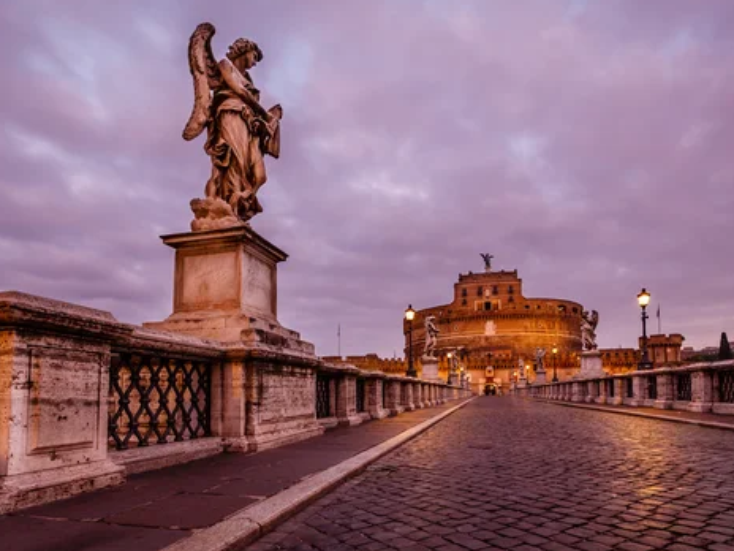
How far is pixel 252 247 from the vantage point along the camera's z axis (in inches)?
300

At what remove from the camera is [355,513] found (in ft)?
12.8

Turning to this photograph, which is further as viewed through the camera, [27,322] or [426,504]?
[426,504]

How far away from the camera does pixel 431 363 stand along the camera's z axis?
3899 cm

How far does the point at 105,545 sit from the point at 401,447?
5.53 metres

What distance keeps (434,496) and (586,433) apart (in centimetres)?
690

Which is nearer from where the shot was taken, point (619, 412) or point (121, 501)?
point (121, 501)

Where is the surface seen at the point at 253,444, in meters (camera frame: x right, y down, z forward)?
(-1.25, 1.86, 6.46)

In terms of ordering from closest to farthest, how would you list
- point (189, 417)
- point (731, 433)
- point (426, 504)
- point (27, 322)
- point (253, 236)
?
point (27, 322), point (426, 504), point (189, 417), point (253, 236), point (731, 433)

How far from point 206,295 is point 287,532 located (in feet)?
14.8

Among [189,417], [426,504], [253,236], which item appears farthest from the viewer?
[253,236]

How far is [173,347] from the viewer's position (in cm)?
548

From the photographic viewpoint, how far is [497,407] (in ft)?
80.4

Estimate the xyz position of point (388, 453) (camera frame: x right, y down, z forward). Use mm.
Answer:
(255, 2162, 7153)

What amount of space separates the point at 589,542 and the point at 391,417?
11.7 meters

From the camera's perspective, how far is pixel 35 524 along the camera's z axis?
3.16 meters

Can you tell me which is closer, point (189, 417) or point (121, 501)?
point (121, 501)

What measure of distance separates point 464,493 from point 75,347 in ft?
10.3

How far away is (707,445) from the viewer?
315 inches

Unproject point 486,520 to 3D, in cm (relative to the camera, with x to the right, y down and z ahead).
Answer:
(76, 156, 378)

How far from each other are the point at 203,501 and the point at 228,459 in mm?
2079

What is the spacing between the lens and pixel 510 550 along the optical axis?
3131 mm

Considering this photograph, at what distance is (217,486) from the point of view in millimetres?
4314
